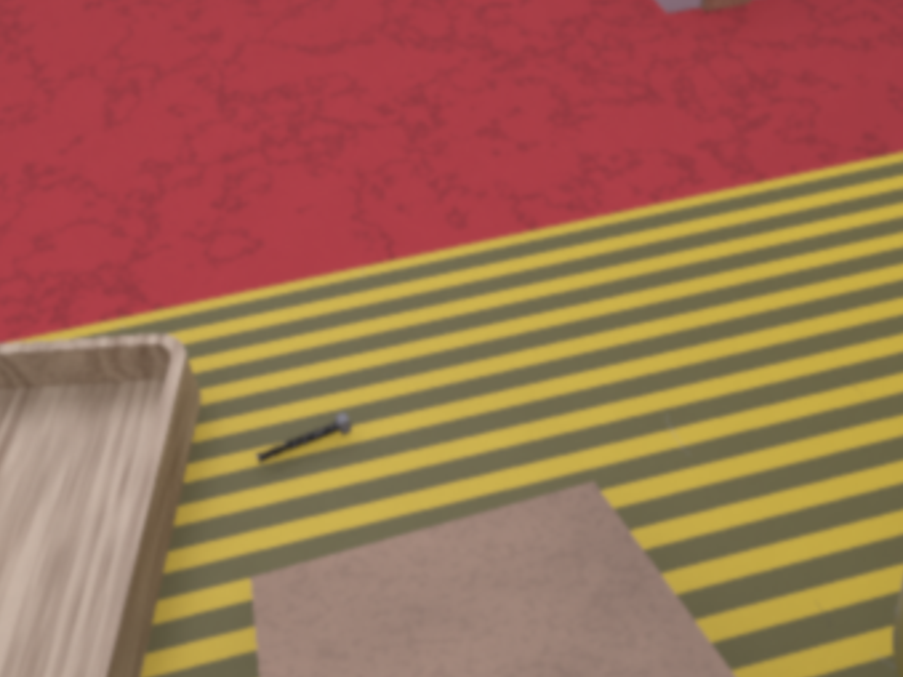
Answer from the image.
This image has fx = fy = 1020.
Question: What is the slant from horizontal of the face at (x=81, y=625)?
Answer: ~0°

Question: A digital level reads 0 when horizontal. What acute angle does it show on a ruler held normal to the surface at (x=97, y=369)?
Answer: ~1°

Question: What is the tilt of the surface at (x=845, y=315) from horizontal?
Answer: ~0°

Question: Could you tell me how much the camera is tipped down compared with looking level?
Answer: ~44°

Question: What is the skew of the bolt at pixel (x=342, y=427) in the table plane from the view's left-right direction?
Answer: ~26°

